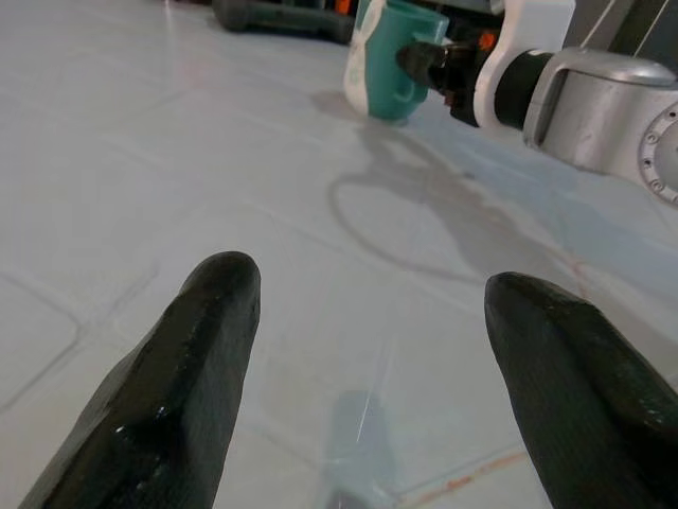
camera to the surface at (436, 352) distance pls
Tell me briefly.
Approximately 186 millimeters.

Compared to the surface at (105, 265), how much farther from the lens is the surface at (351, 227)? Tell me briefly.
That's about 65 millimeters.

Is the gap between the camera and the surface at (450, 198) smaller than 100 millimeters? (Y/N)
N

How far away does the surface at (228, 105) sit from the point where this was shot? Tell me briefly.
356 millimeters.

Tell me if the surface at (594, 148) is nearer to the camera than 400 millimeters. (Y/N)
Y

How far does the surface at (574, 393) lie from the point of view of this shot? Tell me briefly.
Looks like 66 millimeters.

If you measured straight from the surface at (436, 352) to the surface at (351, 227) with a ruler, what would you get? Tell me briefly.
Best guess: 94 millimeters.

